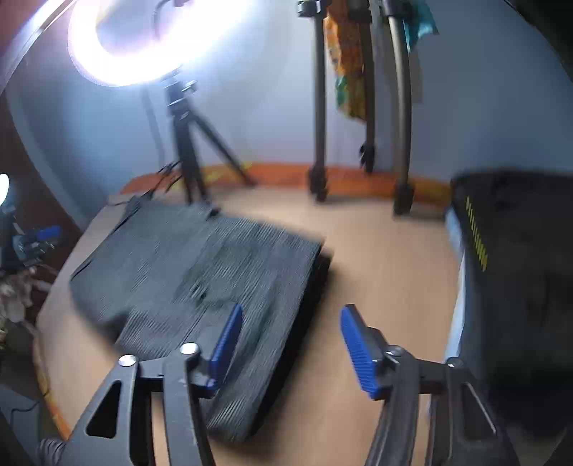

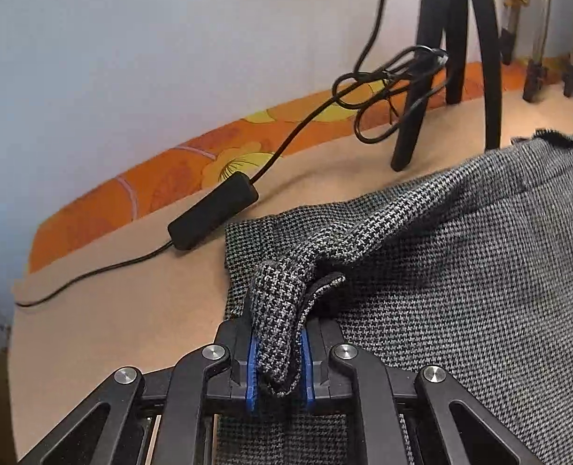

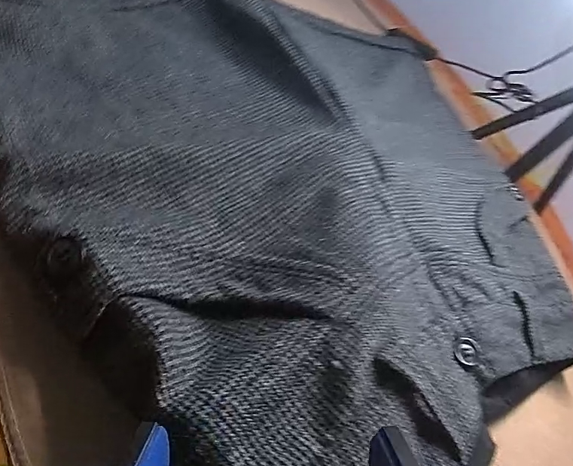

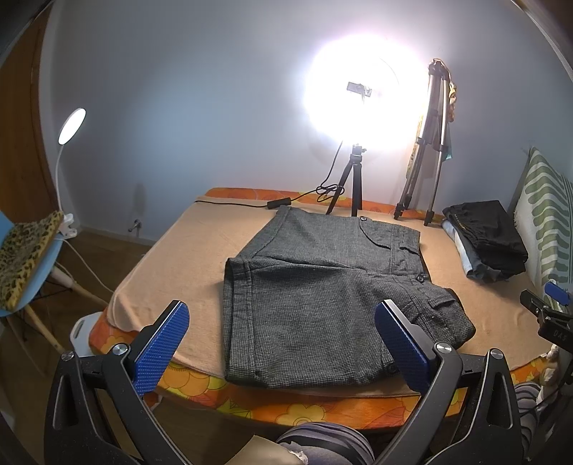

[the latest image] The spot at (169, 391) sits 21.6 cm from the camera.
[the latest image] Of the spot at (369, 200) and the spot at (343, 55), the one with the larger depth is the spot at (369, 200).
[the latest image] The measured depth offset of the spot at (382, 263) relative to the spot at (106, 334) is 13.3 cm.
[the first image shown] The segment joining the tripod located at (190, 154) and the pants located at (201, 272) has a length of 15.4 cm.
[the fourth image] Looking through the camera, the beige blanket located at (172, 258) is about 43.5 cm away.
